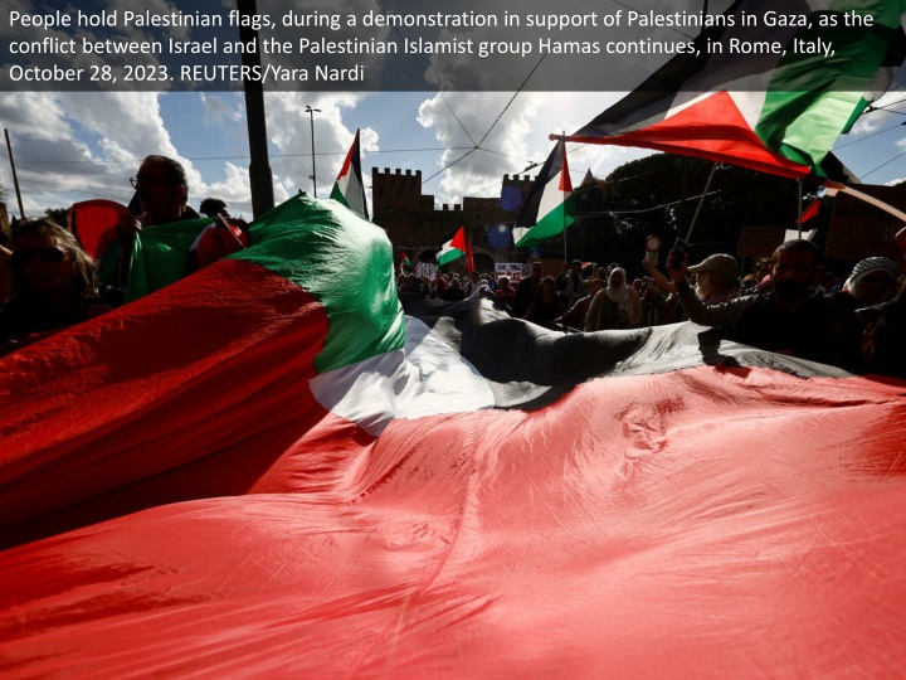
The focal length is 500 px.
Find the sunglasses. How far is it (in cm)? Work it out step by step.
Position in the image: (39, 253)
Opposite edges: (13, 257), (66, 252)
Size in the image = √((66 − 13)² + (257 − 252)²) = 53 px
True size ≈ 16.6 cm
Depth = focal length × true size / size in the image = 500 × 16.6 / 53 = 156.6 cm
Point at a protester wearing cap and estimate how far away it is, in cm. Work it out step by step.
Position in the image: (783, 312)
Opposite edges: (670, 275), (861, 333)
Size in the image = √((861 − 670)² + (333 − 275)²) = 200 px
True size ≈ 76.9 cm
Depth = focal length × true size / size in the image = 500 × 76.9 / 200 = 192.2 cm
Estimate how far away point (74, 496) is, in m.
1.27
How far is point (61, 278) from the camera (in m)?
1.59
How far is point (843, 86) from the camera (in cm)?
221.2
